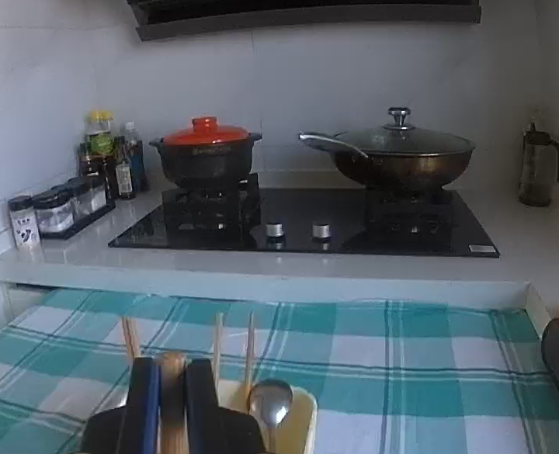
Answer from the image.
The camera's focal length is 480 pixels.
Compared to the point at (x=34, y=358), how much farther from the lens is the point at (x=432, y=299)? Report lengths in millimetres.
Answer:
Compared with the point at (x=34, y=358), the point at (x=432, y=299) is farther from the lens by 104 mm.
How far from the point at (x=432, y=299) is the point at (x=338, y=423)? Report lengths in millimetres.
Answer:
The estimated distance from the point at (x=432, y=299) to the point at (x=338, y=423) is 302 mm.
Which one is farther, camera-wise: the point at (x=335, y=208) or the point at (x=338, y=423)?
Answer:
Out of the point at (x=335, y=208) and the point at (x=338, y=423), the one further from the camera is the point at (x=335, y=208).
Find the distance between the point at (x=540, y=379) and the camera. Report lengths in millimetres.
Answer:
The range from the camera to the point at (x=540, y=379) is 548 mm.
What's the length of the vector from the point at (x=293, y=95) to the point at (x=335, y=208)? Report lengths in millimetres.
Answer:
The real-world distance between the point at (x=293, y=95) and the point at (x=335, y=208) is approximately 358 mm.
